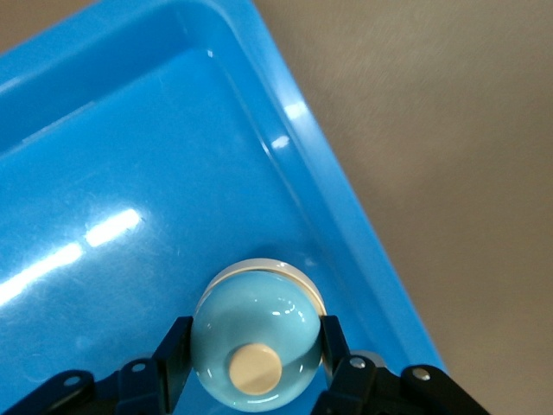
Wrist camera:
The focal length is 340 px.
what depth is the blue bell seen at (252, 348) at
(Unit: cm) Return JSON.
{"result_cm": 12.3}

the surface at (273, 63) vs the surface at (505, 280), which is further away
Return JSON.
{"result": "surface at (505, 280)"}

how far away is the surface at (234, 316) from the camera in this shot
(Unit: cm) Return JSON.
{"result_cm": 12.9}

